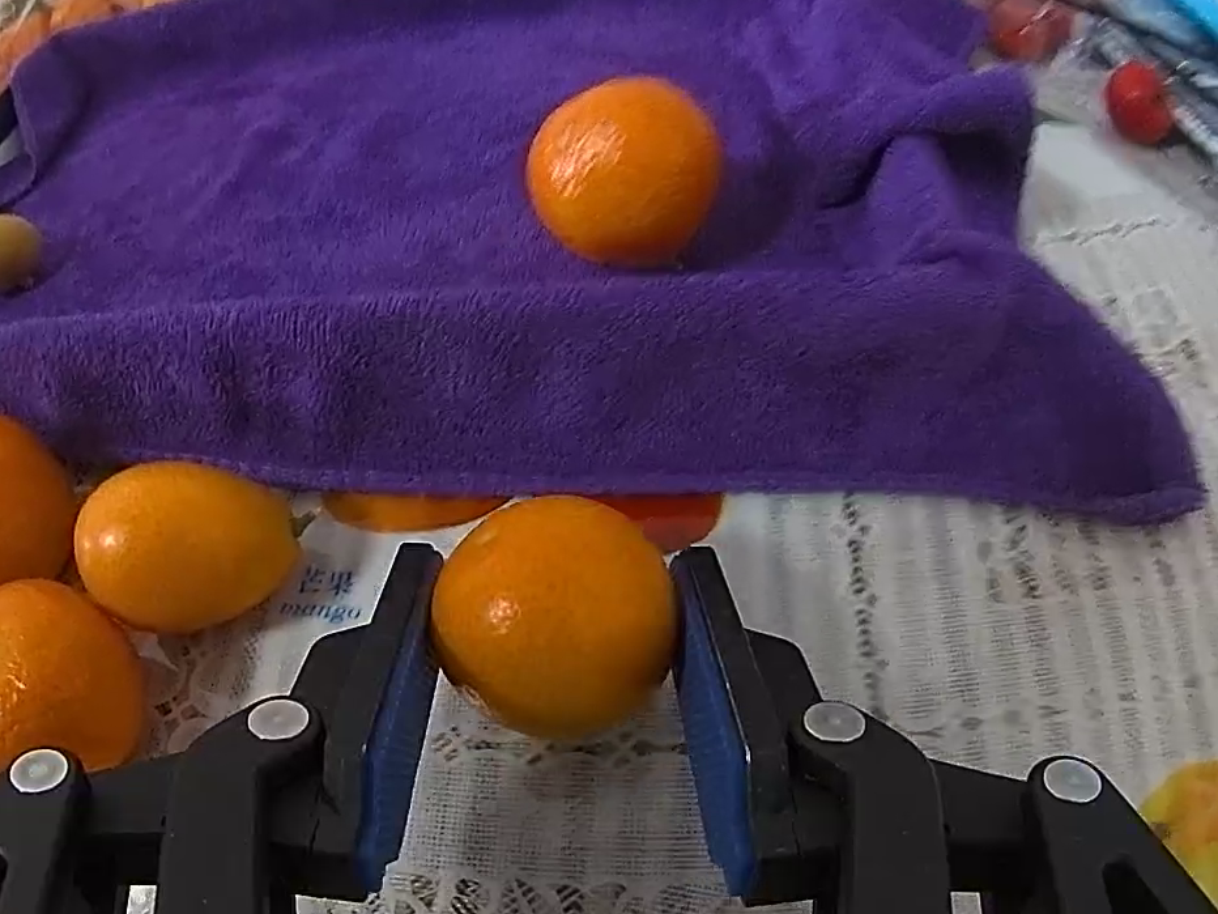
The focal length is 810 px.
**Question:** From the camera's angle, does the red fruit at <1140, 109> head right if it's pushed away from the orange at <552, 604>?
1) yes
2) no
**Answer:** 1

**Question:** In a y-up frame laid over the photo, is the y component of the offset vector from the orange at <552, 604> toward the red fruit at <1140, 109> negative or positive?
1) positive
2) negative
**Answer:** 1

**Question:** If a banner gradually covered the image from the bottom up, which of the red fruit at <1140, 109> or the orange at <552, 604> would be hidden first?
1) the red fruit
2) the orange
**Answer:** 2

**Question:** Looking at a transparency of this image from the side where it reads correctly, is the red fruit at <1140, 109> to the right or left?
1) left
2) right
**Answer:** 2

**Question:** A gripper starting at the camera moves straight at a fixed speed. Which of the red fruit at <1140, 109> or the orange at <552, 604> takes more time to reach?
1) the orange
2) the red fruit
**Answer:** 2

